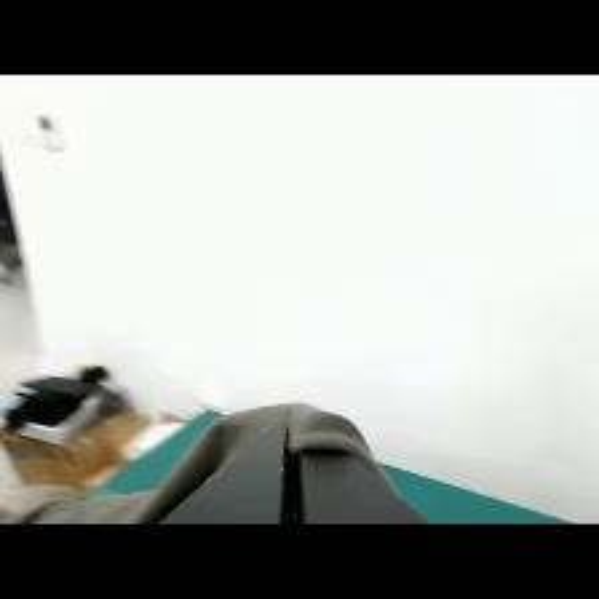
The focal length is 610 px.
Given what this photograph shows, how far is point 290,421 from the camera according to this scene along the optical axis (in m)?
0.157

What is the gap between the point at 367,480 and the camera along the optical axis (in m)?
0.121

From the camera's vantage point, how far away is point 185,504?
0.371 ft

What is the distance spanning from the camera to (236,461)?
0.132 meters

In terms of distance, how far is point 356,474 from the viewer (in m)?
0.123

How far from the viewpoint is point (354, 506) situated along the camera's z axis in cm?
11.0

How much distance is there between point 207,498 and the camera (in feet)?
0.375
